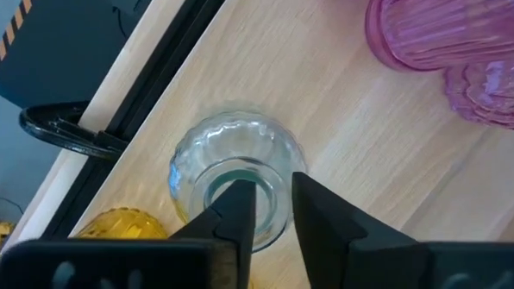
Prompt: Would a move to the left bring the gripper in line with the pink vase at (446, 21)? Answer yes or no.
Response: No

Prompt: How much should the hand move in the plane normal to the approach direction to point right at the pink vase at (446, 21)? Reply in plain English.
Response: Shift 0.075 m to the right and 0.061 m up.

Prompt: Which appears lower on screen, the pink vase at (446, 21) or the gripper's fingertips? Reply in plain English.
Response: The gripper's fingertips are lower in the shot.

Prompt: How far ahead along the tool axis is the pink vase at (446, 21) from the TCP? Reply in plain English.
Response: Around 0.034 m to go.

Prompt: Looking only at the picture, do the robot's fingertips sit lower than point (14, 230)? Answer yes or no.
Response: No.

